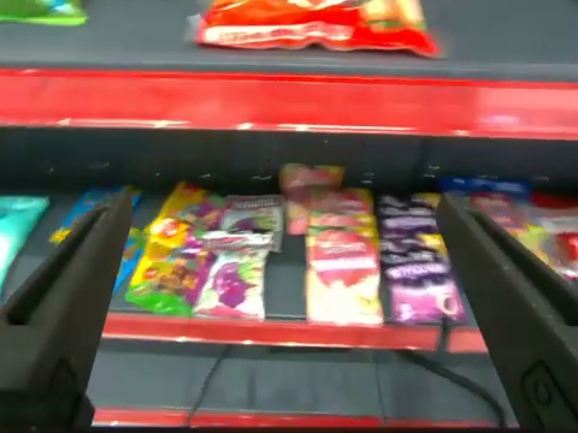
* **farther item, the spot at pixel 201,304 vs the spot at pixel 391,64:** the spot at pixel 201,304
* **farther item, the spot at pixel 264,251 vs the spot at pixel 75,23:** the spot at pixel 264,251
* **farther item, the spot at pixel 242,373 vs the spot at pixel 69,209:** the spot at pixel 242,373
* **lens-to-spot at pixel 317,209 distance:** 72.6 centimetres
